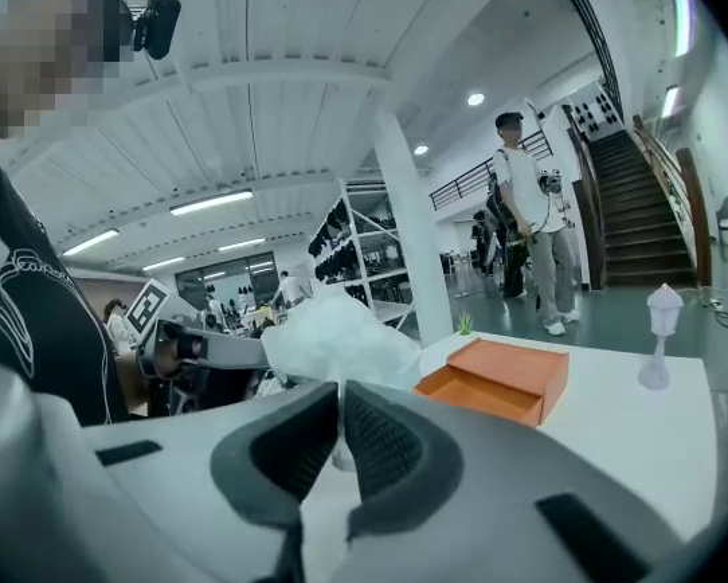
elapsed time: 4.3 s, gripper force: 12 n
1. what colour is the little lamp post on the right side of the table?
pale lavender
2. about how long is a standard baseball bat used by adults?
an adult baseball bat is usually about 33 inches long, or roughly 84 cm.
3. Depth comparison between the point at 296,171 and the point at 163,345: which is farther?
the point at 296,171
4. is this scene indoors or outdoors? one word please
indoors
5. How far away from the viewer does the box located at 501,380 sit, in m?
0.34 meters
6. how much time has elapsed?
4.3 seconds have elapsed.
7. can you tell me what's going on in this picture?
a gripper with dark jaws is in front of a white table holding an orange box and a small lamp post, in a big indoor space with people, shelves and a staircase.
